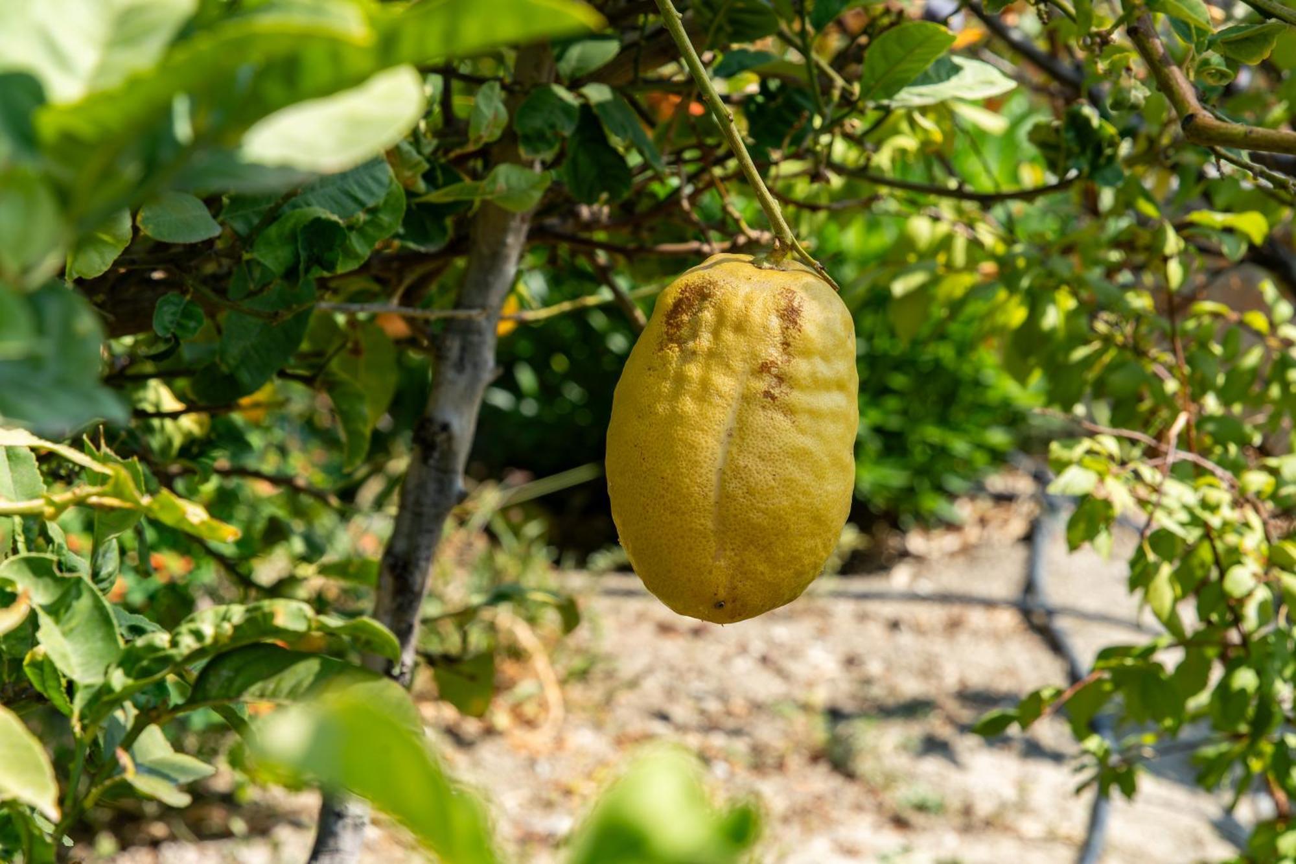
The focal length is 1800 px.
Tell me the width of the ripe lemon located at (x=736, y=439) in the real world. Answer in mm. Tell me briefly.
Around 100 mm, I'd say.
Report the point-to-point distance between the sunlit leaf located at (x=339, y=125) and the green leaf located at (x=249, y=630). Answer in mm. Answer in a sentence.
That's roughly 241 mm.
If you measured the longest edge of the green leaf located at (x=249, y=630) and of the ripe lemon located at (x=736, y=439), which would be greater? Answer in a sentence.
The ripe lemon is physically larger.
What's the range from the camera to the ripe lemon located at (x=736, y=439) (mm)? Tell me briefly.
730 mm from the camera.
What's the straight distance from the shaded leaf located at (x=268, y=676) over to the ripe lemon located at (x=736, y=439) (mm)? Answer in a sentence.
I'd say 206 mm.
